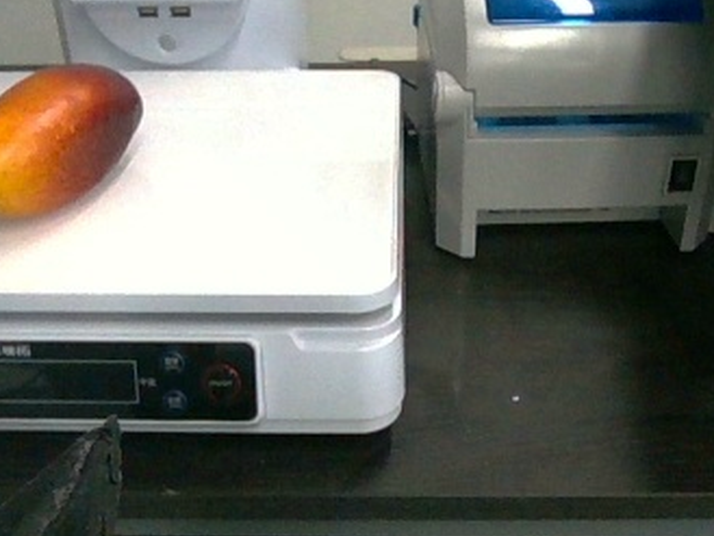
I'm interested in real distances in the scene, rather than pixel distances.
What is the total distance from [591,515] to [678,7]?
28.7cm

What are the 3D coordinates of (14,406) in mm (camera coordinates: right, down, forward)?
(-148, 60, 383)

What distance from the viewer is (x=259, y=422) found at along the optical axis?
15.11 inches

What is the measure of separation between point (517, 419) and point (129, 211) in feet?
0.704

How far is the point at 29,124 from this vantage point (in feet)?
1.319

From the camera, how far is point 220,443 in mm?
413

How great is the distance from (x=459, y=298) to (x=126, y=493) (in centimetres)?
22.5

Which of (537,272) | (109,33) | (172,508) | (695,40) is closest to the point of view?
(172,508)

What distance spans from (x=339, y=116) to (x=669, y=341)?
234mm

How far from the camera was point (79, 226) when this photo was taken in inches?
16.40

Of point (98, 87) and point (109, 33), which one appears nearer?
point (98, 87)

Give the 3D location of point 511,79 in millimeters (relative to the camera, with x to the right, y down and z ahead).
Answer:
(88, -108, 494)

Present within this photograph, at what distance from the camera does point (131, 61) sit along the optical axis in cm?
68.2

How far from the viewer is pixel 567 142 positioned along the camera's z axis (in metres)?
0.514

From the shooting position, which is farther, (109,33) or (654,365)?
(109,33)

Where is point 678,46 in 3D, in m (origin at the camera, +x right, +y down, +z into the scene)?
(0.182, -0.126, 0.488)

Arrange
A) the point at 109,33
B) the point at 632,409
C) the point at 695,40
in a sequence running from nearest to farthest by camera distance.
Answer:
the point at 632,409 < the point at 695,40 < the point at 109,33

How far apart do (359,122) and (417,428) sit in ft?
0.639

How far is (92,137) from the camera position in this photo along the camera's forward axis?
421 mm

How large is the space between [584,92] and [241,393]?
0.266 m

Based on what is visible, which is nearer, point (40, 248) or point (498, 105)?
point (40, 248)

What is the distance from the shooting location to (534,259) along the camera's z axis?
0.557 m

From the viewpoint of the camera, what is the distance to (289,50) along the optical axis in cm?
69.4
